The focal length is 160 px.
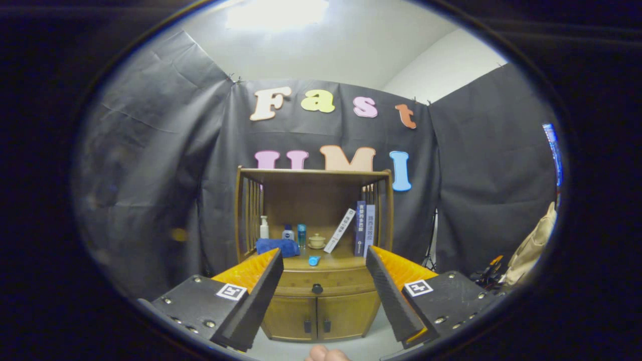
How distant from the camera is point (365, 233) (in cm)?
61.2

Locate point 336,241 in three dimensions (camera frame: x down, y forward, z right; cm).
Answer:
(27.3, 68.5, 5.1)

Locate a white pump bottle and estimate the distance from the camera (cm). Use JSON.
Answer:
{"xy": [264, 227], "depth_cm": 73.2}

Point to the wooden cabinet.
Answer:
[321, 311]

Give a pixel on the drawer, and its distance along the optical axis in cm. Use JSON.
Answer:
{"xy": [321, 282], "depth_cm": 46.9}

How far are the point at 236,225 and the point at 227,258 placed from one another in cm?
45.7

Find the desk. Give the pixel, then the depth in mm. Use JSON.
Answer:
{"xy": [336, 261], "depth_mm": 574}

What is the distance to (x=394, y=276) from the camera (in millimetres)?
90

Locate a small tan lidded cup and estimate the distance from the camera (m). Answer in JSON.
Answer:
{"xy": [316, 241], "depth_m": 0.741}

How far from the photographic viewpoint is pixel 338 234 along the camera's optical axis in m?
0.689

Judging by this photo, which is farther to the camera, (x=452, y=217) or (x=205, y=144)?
(x=452, y=217)

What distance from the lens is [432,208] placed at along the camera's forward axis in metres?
1.054

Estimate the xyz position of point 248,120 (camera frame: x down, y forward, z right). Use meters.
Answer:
(-0.524, 0.941, -0.520)

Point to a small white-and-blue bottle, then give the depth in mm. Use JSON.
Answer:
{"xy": [288, 233], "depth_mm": 774}

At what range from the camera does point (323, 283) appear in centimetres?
46.9

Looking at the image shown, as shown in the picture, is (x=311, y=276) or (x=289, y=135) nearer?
(x=311, y=276)

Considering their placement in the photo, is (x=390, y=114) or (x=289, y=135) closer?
(x=289, y=135)

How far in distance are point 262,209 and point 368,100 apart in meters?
1.247

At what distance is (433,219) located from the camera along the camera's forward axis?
3.448 feet

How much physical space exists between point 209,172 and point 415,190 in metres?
1.327

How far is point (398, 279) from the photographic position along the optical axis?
0.279ft

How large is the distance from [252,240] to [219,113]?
3.121ft

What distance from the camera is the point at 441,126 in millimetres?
1144
